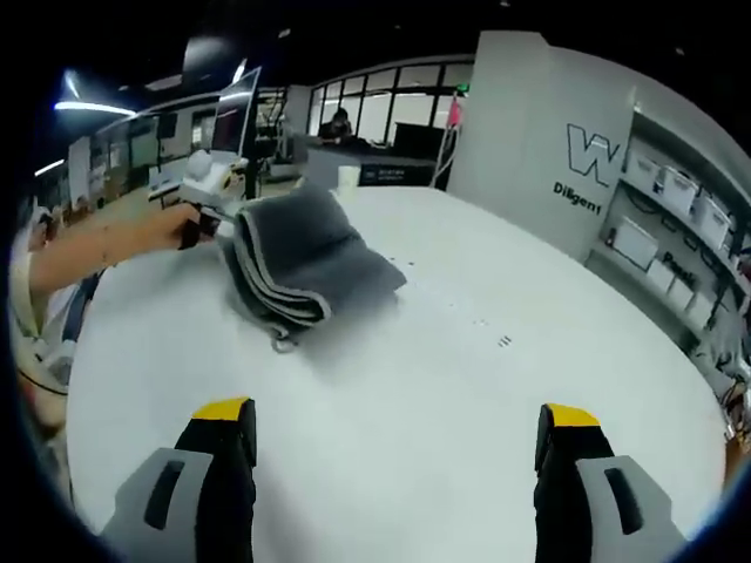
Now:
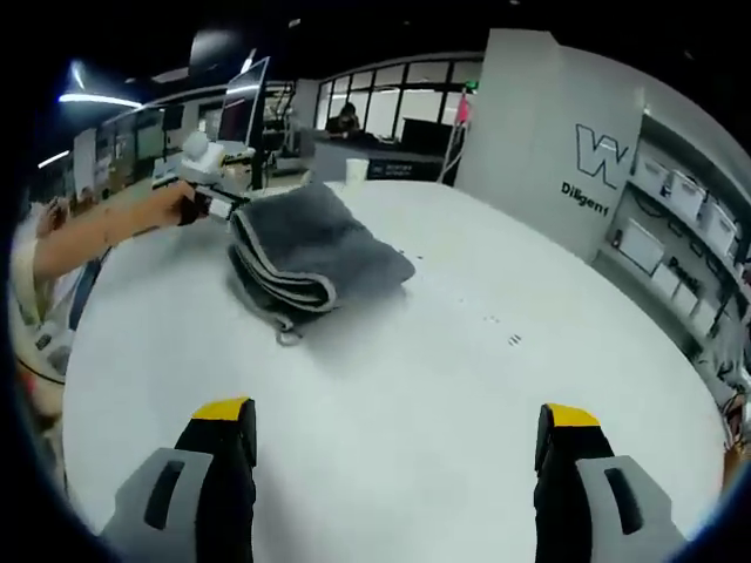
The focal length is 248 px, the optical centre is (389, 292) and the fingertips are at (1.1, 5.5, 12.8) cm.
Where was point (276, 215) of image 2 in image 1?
[271, 225]
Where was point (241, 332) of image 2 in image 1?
[237, 343]
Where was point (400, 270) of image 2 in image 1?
[391, 279]
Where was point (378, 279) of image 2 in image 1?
[370, 288]
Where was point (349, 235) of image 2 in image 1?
[342, 244]
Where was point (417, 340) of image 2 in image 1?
[409, 346]
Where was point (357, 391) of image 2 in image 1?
[351, 397]
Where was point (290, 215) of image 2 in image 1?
[285, 225]
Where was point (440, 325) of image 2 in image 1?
[431, 330]
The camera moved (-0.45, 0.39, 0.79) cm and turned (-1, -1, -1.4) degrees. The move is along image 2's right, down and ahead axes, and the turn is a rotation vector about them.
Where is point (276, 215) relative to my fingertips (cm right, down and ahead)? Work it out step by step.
Same point in image 1: (271, 225)
Lens distortion: too large to triangulate
Depth by eye ≈ 26.2 cm
Right of the camera ≈ -13.4 cm
Down from the camera ≈ -9.2 cm
Offset = (right, down, depth) - fingertips = (-13.4, -9.2, 26.2) - (1.1, 5.5, 12.8) = (-14.5, -14.7, 13.4) cm
Is that point where the fingertips would close? no
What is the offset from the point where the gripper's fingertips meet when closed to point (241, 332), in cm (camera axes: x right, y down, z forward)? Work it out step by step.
Same point in image 1: (237, 343)
Lens distortion: too large to triangulate
Depth by eye ≈ 22.7 cm
Right of the camera ≈ -15.7 cm
Down from the camera ≈ 4.2 cm
Offset = (right, down, depth) - fingertips = (-15.7, 4.2, 22.7) - (1.1, 5.5, 12.8) = (-16.8, -1.3, 9.9) cm
Is that point where the fingertips would close? no
